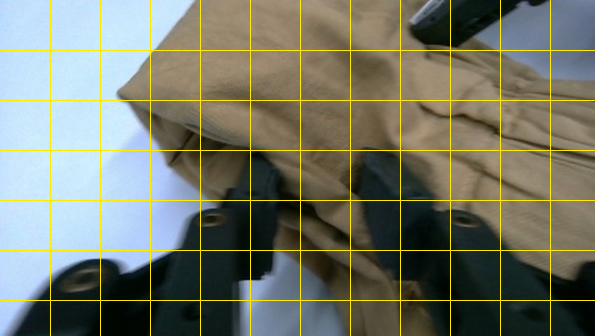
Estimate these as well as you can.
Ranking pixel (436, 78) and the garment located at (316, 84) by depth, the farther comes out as pixel (436, 78).
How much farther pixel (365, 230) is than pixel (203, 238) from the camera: 1 inch.
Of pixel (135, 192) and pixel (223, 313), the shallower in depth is pixel (223, 313).
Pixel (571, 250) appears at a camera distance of 4 inches.
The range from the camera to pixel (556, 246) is 4 inches.
